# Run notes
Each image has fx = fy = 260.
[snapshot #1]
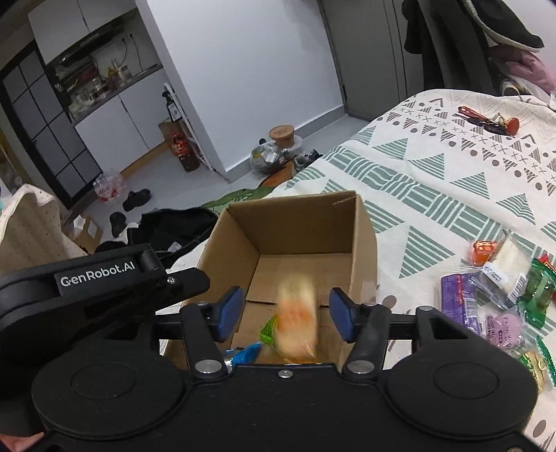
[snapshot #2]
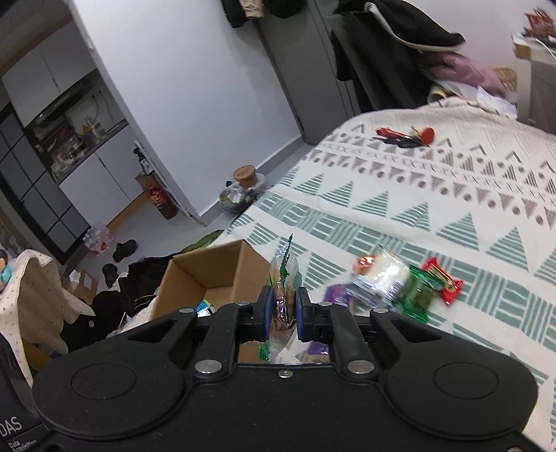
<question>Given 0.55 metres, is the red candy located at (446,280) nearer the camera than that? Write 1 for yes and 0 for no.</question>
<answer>1</answer>
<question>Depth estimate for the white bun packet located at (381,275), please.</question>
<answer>About 0.3 metres from the camera.</answer>
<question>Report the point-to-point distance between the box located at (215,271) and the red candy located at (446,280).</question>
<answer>It's about 0.3 metres.</answer>
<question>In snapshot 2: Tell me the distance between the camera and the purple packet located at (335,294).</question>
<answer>The depth is 0.3 metres.</answer>
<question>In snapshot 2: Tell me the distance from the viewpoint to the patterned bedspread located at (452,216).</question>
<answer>Estimated at 0.3 metres.</answer>
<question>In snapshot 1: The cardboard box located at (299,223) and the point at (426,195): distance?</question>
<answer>Somewhere around 0.2 metres.</answer>
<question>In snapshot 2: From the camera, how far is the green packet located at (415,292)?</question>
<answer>It's roughly 0.3 metres from the lens.</answer>
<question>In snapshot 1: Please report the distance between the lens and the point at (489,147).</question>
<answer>It's roughly 0.4 metres from the lens.</answer>
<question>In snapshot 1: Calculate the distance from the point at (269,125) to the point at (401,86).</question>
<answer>Close to 0.8 metres.</answer>
